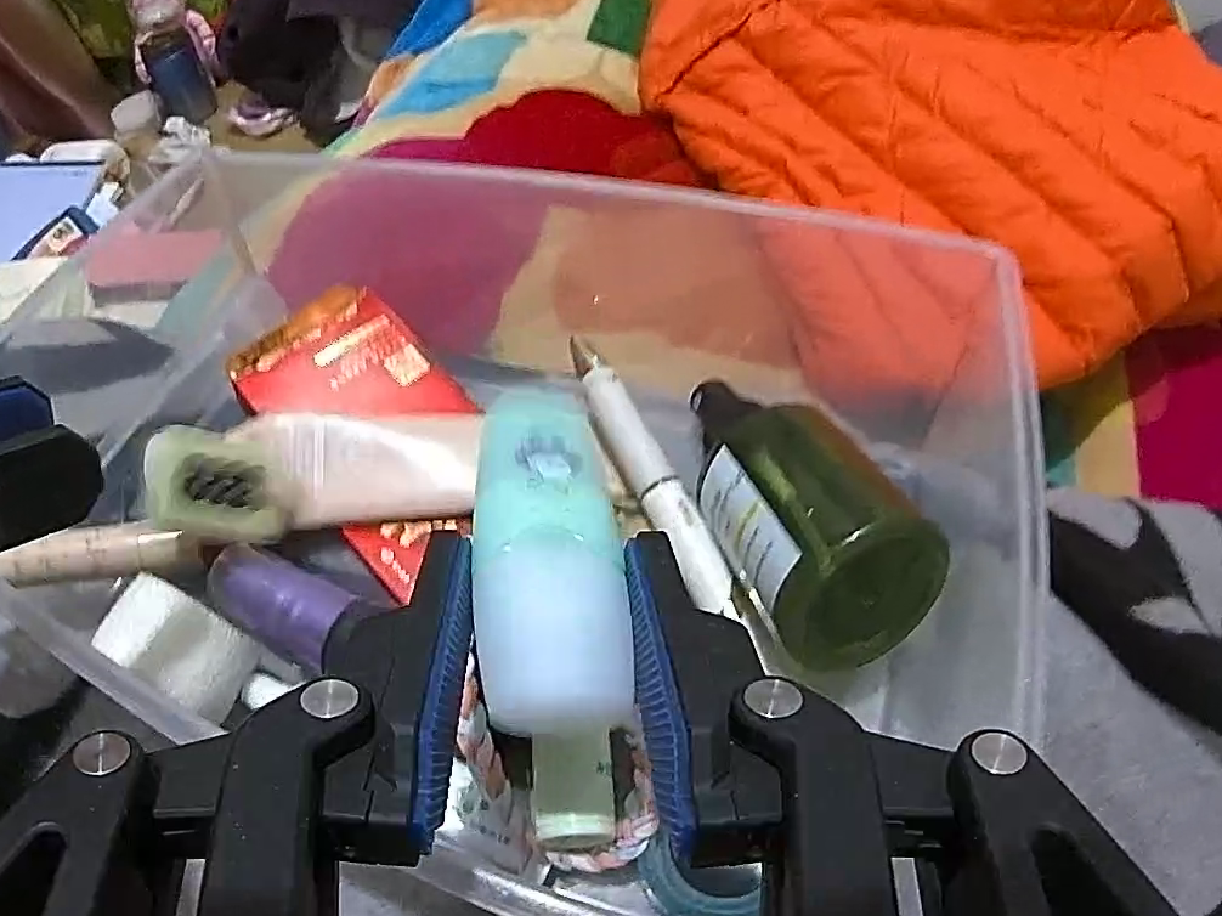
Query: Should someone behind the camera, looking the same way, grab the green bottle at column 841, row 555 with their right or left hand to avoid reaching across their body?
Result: right
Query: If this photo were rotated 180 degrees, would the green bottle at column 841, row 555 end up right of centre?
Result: no
